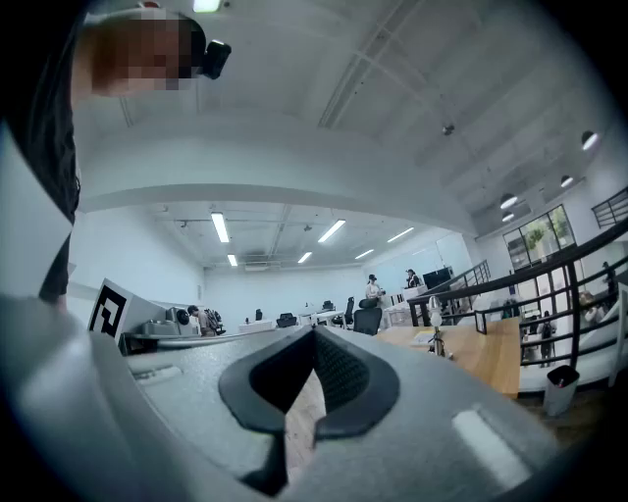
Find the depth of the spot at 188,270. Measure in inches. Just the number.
150.9
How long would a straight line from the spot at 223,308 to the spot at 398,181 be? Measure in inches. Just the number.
258.3
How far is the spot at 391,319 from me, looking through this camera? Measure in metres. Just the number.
2.587
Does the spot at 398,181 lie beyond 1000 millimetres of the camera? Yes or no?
yes
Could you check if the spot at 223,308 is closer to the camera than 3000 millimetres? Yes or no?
no
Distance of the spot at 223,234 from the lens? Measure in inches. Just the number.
110.7
